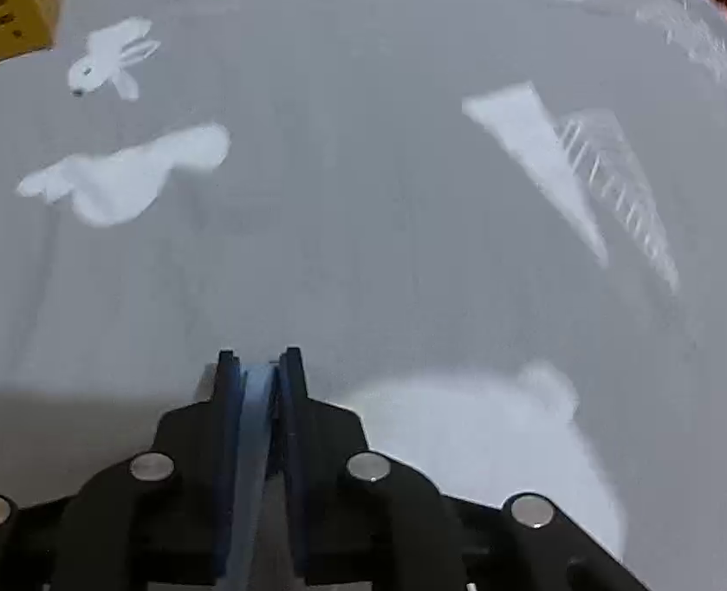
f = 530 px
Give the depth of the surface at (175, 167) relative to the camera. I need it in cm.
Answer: About 16.9 centimeters.
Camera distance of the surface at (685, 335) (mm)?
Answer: Around 145 millimeters.
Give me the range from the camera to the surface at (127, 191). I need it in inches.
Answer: About 6.4 inches.
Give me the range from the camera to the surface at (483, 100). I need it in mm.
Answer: Estimated at 192 millimeters.
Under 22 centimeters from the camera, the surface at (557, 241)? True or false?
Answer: True
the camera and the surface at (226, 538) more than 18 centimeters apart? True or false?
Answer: False
